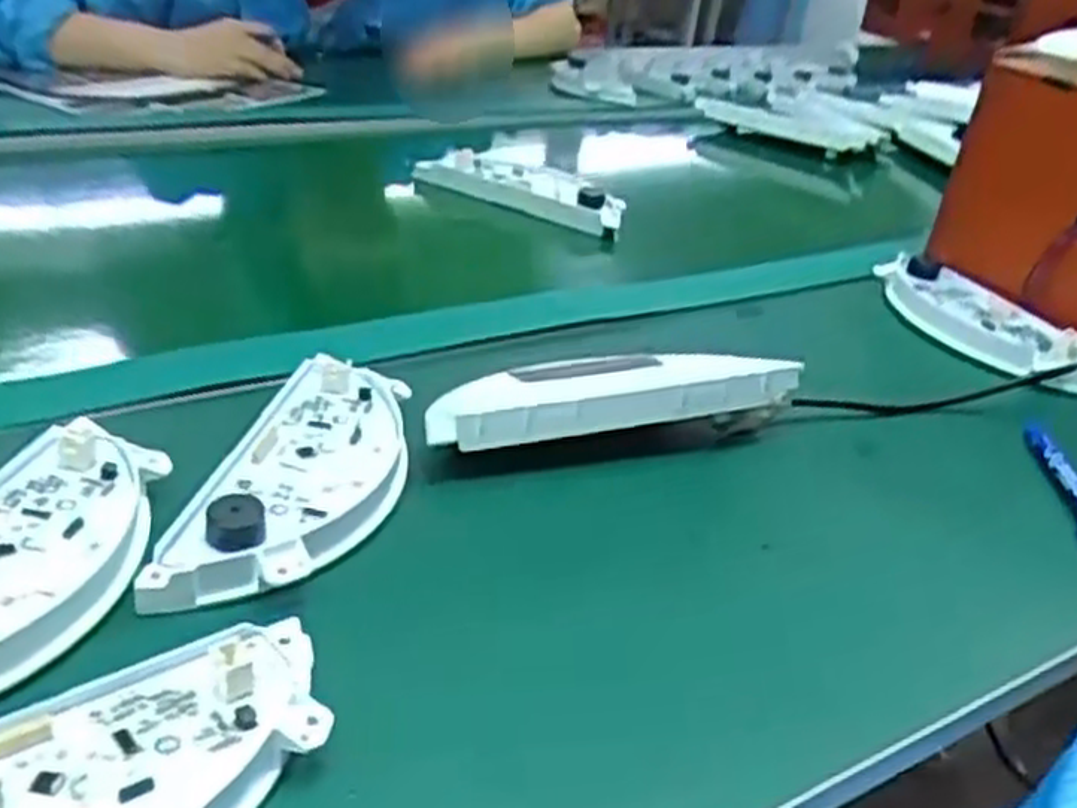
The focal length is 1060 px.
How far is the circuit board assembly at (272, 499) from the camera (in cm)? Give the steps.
Endpoints: (358, 366), (157, 614)
Physical size: about 12.7 cm
Size in pixels = sqrt((358 - 157)^2 + (614 - 366)^2) = 319 px
Depth = focal length * physical size / size in pixels = 1060 * 12.7 / 319 = 42.2 cm
